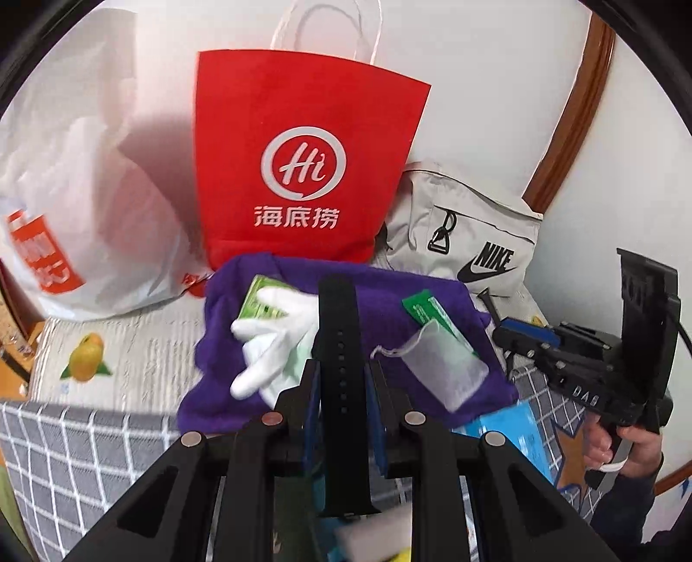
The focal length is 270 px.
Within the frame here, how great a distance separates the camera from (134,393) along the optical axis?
0.20m

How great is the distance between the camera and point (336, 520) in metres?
0.18

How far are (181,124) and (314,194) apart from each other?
8.39 inches

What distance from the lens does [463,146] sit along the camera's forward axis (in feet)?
1.32

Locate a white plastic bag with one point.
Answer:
(78, 195)

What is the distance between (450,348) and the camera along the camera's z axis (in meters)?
0.32

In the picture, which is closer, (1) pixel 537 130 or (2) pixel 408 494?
(2) pixel 408 494

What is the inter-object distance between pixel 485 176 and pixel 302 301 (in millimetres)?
500

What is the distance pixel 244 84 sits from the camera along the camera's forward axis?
6.42 inches

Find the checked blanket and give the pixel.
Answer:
(65, 454)

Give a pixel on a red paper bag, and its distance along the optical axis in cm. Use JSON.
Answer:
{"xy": [303, 160], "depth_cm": 23.8}

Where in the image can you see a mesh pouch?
[437,368]

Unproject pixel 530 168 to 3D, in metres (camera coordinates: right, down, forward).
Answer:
(0.471, -0.331, 0.478)

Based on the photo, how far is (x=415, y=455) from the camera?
68mm

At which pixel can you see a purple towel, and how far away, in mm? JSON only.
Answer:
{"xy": [389, 298], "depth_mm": 361}

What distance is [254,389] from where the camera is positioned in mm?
189

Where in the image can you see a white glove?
(268, 342)

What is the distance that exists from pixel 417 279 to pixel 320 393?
0.956 ft

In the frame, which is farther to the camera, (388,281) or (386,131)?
(388,281)

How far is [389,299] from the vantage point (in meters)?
0.36

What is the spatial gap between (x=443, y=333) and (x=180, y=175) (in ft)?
1.36

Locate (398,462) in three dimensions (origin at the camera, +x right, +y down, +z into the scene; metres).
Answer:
(0.017, 0.048, 0.067)

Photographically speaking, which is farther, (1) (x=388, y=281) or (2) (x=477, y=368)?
(1) (x=388, y=281)
